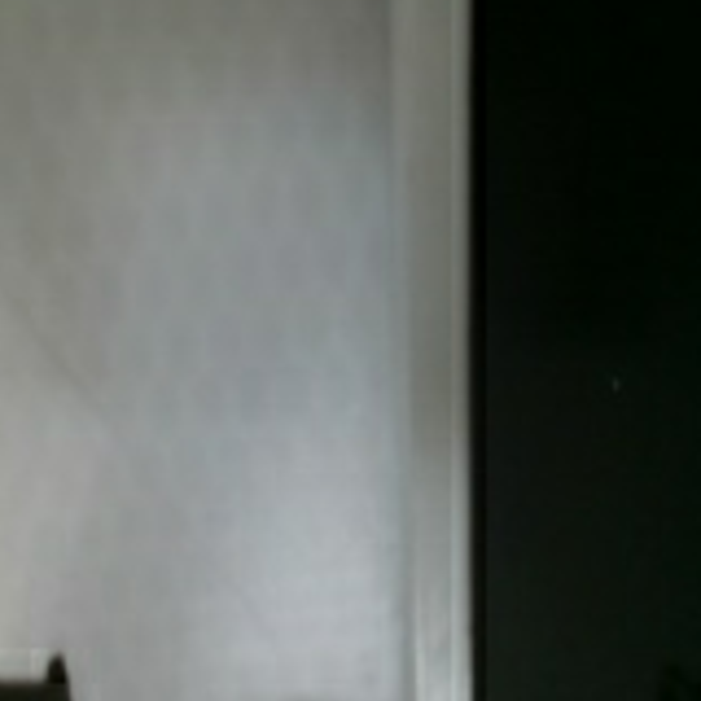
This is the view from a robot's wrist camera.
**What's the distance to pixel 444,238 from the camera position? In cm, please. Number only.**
10.8

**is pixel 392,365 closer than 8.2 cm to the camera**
Nope

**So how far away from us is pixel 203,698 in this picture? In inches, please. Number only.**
4.8

